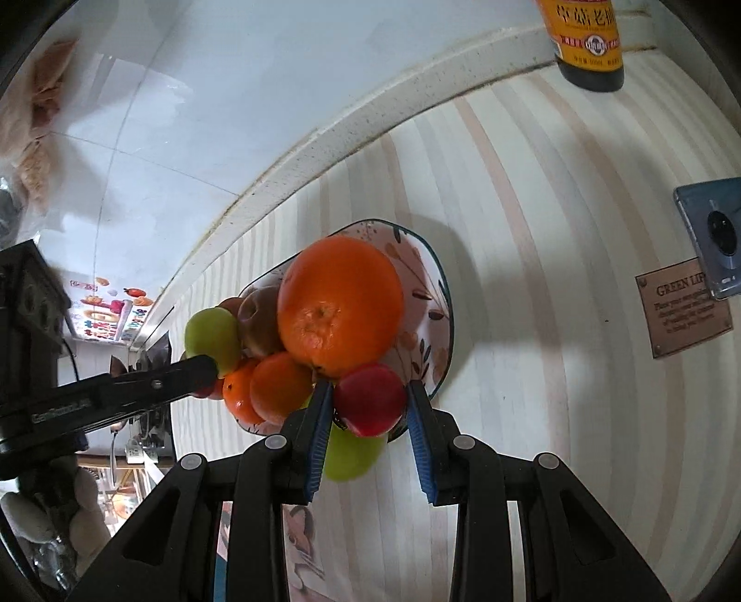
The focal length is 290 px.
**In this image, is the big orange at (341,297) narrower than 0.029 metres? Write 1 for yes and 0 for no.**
0

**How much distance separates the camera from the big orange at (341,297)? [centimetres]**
I'd estimate 14.1 centimetres.

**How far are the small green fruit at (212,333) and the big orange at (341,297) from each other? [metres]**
~0.134 metres

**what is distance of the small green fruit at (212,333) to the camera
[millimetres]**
The small green fruit at (212,333) sits about 208 millimetres away.

